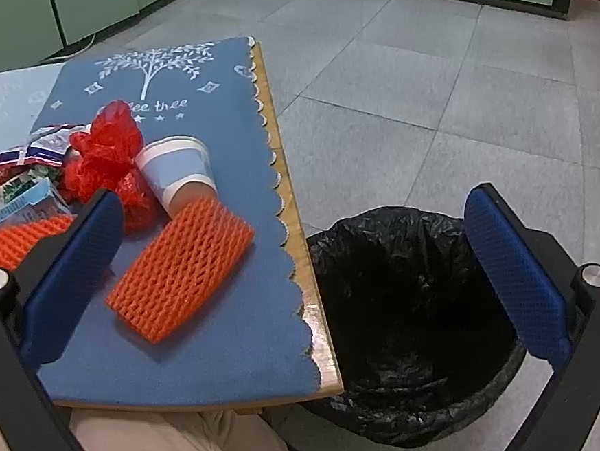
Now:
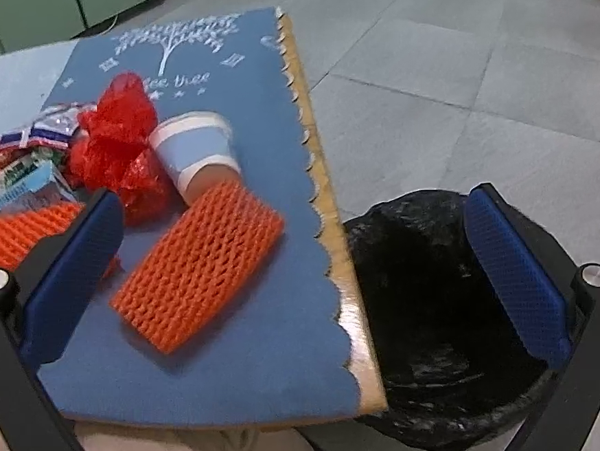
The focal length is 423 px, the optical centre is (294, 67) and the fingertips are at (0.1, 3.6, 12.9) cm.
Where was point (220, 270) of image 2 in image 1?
[199, 272]
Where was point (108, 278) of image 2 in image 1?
[103, 281]
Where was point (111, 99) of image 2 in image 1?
[103, 124]
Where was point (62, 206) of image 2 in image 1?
[60, 218]
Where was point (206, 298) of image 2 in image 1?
[188, 296]
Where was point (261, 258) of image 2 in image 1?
[234, 262]
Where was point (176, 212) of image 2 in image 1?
[161, 223]
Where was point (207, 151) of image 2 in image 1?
[187, 171]
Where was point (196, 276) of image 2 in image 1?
[179, 277]
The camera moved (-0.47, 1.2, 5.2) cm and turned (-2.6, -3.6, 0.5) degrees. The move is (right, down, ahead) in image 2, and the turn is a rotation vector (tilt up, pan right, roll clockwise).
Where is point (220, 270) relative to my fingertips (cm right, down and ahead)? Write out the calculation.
Same point in image 1: (199, 272)
Lens distortion: too large to triangulate
Depth by eye ≈ 25.4 cm
Right of the camera ≈ -4.9 cm
Down from the camera ≈ 13.4 cm
From the fingertips = (right, down, depth) − fingertips = (-4.9, 13.4, 25.4) − (0.1, 3.6, 12.9) = (-5.0, 9.8, 12.5) cm
Between the fingers? no
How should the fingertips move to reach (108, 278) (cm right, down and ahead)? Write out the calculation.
Same point in image 1: (103, 281)
Lens distortion: too large to triangulate
Depth by eye ≈ 27.5 cm
Right of the camera ≈ -14.4 cm
Down from the camera ≈ 16.3 cm
From the fingertips = (right, down, depth) − fingertips = (-14.4, 16.3, 27.5) − (0.1, 3.6, 12.9) = (-14.5, 12.7, 14.6) cm
Between the fingers? no
